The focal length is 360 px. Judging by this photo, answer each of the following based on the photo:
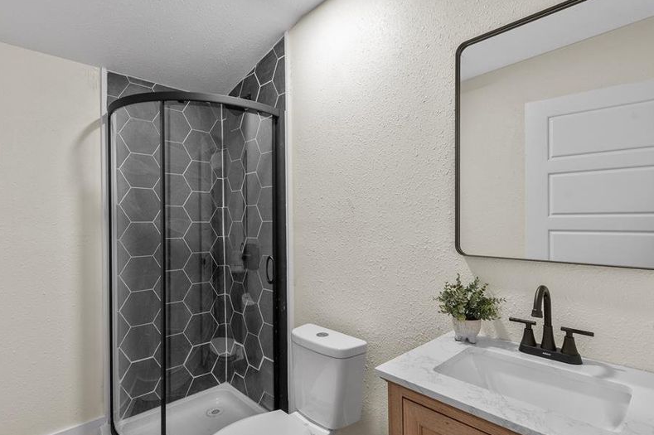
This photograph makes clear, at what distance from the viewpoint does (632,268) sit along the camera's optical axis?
0.99m

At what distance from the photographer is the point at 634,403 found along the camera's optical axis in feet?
2.73

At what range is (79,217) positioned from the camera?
221cm

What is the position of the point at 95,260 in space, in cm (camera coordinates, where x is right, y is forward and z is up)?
(-143, 227, -27)

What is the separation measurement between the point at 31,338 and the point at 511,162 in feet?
8.41

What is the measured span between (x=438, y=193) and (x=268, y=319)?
1.17 metres

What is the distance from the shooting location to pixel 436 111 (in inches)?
56.0

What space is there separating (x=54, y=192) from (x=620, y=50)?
8.74 ft

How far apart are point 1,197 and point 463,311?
7.75ft

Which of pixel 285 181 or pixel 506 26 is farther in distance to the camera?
pixel 285 181

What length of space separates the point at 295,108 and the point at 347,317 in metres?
1.19

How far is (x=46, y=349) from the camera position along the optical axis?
2.09 m

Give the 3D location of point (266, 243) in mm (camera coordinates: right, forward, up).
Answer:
(-334, 2021, -142)

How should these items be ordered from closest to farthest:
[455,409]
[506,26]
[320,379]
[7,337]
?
[455,409] → [506,26] → [320,379] → [7,337]

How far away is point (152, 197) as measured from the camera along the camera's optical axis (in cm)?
187

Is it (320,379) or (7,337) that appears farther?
(7,337)

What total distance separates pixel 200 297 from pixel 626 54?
75.6 inches

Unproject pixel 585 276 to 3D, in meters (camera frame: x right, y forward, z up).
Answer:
(0.77, 1.08, -0.17)

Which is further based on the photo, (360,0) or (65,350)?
(65,350)

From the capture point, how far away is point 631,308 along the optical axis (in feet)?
3.27

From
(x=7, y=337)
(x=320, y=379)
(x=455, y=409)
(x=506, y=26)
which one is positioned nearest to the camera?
(x=455, y=409)

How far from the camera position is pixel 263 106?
2006 mm

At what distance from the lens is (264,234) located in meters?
2.01
